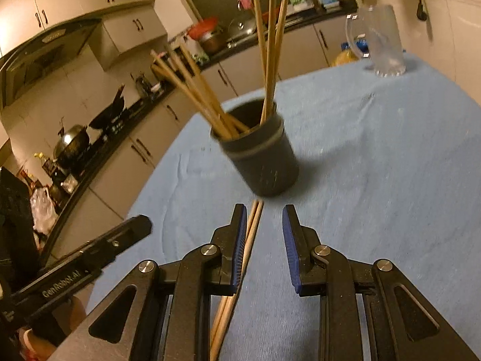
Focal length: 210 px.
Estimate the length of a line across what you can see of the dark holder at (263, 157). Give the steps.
Actual size ≈ 12.1 cm
Edges: (234, 108), (291, 185)
Size in the image = sqrt((291 - 234)^2 + (185 - 108)^2) = 96 px
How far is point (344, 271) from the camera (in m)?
0.066
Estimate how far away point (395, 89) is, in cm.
31.0
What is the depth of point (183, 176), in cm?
39.0
